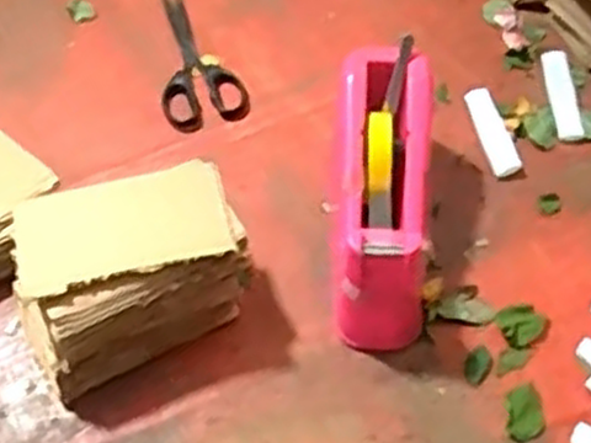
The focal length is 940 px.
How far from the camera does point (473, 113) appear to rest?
2.603ft

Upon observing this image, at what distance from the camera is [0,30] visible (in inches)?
33.03

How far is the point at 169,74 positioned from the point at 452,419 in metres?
0.382

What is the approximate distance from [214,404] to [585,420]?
0.255m

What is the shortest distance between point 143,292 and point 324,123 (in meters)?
0.251

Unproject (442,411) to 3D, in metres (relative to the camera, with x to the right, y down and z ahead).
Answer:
(0.101, 0.131, 0.651)

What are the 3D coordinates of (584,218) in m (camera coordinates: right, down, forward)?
(0.227, -0.002, 0.737)

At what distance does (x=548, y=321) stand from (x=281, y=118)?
27.6cm

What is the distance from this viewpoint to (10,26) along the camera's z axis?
0.844 m

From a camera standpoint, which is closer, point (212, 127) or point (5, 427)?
point (5, 427)

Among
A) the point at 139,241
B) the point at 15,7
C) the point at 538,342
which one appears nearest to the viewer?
the point at 139,241

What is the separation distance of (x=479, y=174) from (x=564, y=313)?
0.137 m

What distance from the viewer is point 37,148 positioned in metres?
0.768

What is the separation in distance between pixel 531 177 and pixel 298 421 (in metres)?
0.278

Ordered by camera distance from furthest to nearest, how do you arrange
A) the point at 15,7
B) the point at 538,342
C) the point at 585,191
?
the point at 15,7 > the point at 585,191 > the point at 538,342

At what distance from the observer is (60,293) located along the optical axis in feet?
1.976

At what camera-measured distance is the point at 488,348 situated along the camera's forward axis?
2.221 feet

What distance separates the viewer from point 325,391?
2.170 ft

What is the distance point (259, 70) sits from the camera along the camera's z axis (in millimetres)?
822

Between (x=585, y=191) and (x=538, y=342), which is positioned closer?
(x=538, y=342)

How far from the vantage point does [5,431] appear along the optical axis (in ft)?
2.126

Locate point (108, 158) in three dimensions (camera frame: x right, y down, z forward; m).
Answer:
(-0.153, -0.052, 0.767)
